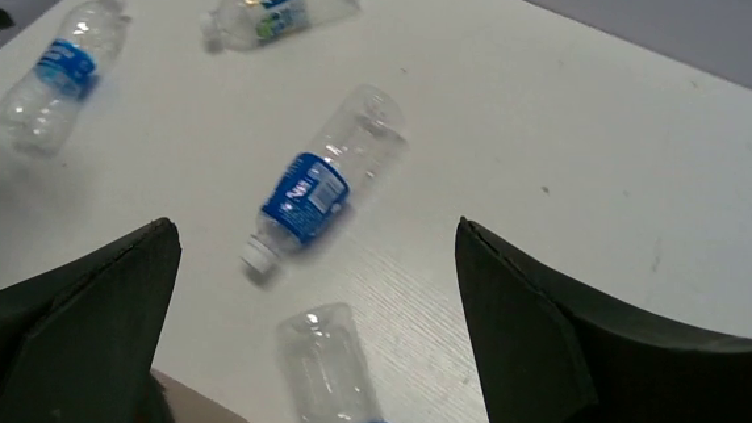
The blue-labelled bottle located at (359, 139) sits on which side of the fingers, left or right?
Right.
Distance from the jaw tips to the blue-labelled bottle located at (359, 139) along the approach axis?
11.8 inches.
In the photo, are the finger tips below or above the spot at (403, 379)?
Above.
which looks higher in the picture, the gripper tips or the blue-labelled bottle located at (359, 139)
The blue-labelled bottle located at (359, 139).
